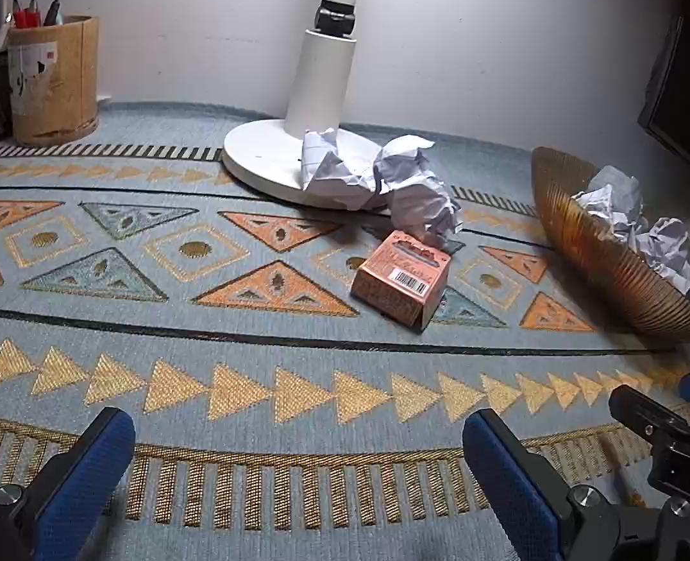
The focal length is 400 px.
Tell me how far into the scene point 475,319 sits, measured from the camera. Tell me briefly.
Measured from the camera, point 475,319 is 23.5 centimeters away.
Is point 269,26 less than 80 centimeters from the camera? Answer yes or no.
Yes.
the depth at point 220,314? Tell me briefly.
From the lens, point 220,314 is about 18.6 centimeters away.
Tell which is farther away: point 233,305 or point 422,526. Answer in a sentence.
Seen from the camera, of point 233,305 and point 422,526 the further one is point 233,305.
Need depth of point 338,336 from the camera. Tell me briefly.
The photo places point 338,336 at a depth of 19.6 centimeters.
